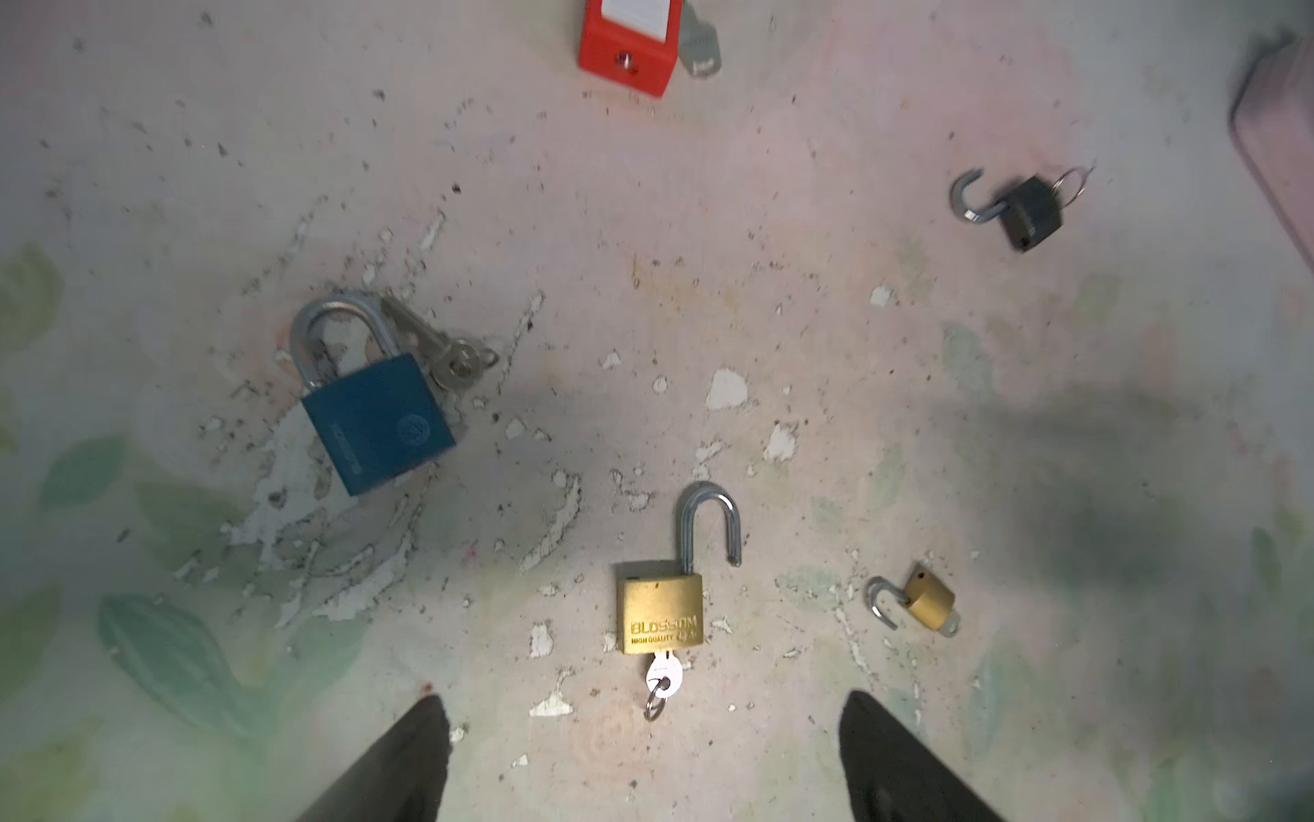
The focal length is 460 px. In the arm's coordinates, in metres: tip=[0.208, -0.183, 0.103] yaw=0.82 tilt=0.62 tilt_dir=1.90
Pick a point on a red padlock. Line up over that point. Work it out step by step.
Red padlock: at (632, 29)
Spot straight below the gripper: (558, 604)
Error right in the picture ≈ 0.024 m
Error up in the picture ≈ 0.214 m
Picture right, in the arm's axes = (cos(yaw), sin(yaw)) = (cos(0.82), sin(0.82)) = (0.682, 0.731)
Picture up, in the arm's axes = (-sin(yaw), cos(yaw)) = (-0.731, 0.682)
Move = error right · picture right + error up · picture up = 0.024 · (0.682, 0.731) + 0.214 · (-0.731, 0.682) = (-0.140, 0.163) m
New position = tip + move = (0.208, -0.183) + (-0.140, 0.163) = (0.068, -0.020) m
Length of the move = √((-0.140)² + 0.163²) = 0.215 m
Lined up to begin with (within 0.02 m)? 0.215 ≥ 0.02, so no
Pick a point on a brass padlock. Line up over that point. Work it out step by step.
Brass padlock: at (659, 609)
Spot straight below the gripper: (558, 604)
Error right in the picture ≈ 0.039 m
Error up in the picture ≈ -0.002 m
Picture right, in the arm's axes = (cos(yaw), sin(yaw)) = (cos(0.82), sin(0.82)) = (0.682, 0.731)
Picture up, in the arm's axes = (-sin(yaw), cos(yaw)) = (-0.731, 0.682)
Move = error right · picture right + error up · picture up = 0.039 · (0.682, 0.731) + (-0.002) · (-0.731, 0.682) = (0.028, 0.027) m
New position = tip + move = (0.208, -0.183) + (0.028, 0.027) = (0.236, -0.156) m
Length of the move = √(0.028² + 0.027²) = 0.039 m
Lined up to begin with (within 0.02 m)? 0.039 ≥ 0.02, so no
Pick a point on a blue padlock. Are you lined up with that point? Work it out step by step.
Blue padlock: at (376, 415)
Spot straight below the gripper: (558, 604)
Error right in the picture ≈ -0.063 m
Error up in the picture ≈ 0.067 m
Picture right, in the arm's axes = (cos(yaw), sin(yaw)) = (cos(0.82), sin(0.82)) = (0.682, 0.731)
Picture up, in the arm's axes = (-sin(yaw), cos(yaw)) = (-0.731, 0.682)
Move = error right · picture right + error up · picture up = -0.063 · (0.682, 0.731) + 0.067 · (-0.731, 0.682) = (-0.092, 0.000) m
New position = tip + move = (0.208, -0.183) + (-0.092, 0.000) = (0.116, -0.183) m
Length of the move = √((-0.092)² + 0.000²) = 0.092 m
Lined up (within 0.02 m)? 0.092 ≥ 0.02, so no
